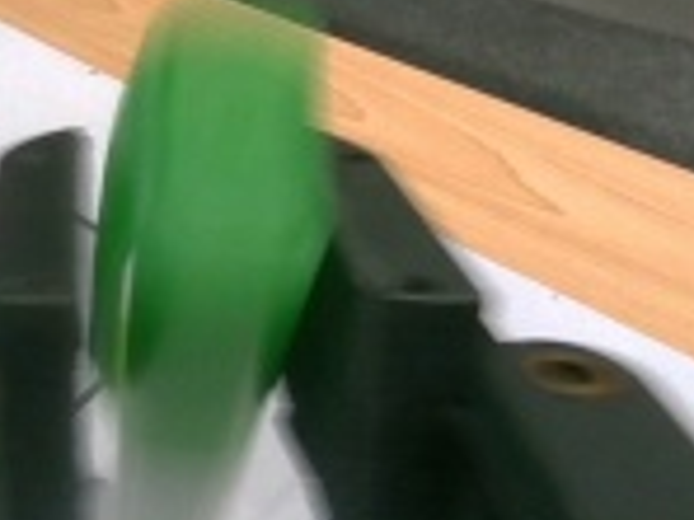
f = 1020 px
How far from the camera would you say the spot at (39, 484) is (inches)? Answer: 3.1 inches.
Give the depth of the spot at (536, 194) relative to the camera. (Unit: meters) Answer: Around 0.373 meters.
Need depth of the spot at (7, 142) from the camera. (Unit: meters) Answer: Maybe 0.377 meters.
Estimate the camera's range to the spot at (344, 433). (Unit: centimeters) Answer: It's 8.5 centimeters away.
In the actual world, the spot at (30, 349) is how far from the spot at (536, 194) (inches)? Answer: My estimate is 12.2 inches.
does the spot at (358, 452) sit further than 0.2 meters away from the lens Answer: no
